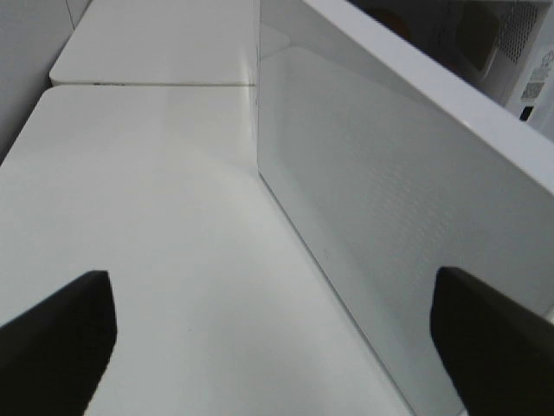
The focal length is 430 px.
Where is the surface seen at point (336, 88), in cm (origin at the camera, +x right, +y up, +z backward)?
(4.5, 7.5, -31.9)

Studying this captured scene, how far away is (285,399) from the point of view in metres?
0.35

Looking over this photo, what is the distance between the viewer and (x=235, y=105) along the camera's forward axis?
656mm

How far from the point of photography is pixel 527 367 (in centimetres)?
8.1

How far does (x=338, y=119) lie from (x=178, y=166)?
0.933ft

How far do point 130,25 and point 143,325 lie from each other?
25.20 inches

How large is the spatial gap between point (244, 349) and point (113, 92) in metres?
0.47

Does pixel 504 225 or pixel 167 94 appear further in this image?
pixel 167 94

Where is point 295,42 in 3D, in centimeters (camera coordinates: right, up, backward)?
(1.7, 12.2, -35.7)

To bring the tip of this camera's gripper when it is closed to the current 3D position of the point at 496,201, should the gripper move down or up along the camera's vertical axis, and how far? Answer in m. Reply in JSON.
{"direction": "up", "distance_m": 0.026}

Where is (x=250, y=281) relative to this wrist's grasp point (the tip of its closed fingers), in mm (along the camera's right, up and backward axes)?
(-25, -62, -313)

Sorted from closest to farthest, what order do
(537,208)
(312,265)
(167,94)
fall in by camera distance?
(537,208), (312,265), (167,94)

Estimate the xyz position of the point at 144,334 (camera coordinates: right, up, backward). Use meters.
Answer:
(-0.119, -0.132, -0.391)

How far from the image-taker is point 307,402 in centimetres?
35.2

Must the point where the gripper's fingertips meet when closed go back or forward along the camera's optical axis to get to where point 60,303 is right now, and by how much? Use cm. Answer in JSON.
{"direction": "back", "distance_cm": 2.5}

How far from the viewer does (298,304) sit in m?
0.42

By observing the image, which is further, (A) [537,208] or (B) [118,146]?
(B) [118,146]

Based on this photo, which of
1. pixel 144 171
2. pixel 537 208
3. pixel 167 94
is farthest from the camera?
pixel 167 94

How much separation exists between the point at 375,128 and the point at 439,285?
0.19 metres

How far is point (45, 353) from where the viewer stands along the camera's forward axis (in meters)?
0.09

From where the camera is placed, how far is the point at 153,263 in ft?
1.47

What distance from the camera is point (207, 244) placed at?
1.525ft

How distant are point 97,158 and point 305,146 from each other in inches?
12.20

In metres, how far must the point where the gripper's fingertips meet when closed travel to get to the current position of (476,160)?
0.15

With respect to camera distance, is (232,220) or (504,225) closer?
(504,225)

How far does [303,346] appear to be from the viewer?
387 millimetres

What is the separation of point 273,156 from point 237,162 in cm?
9.9
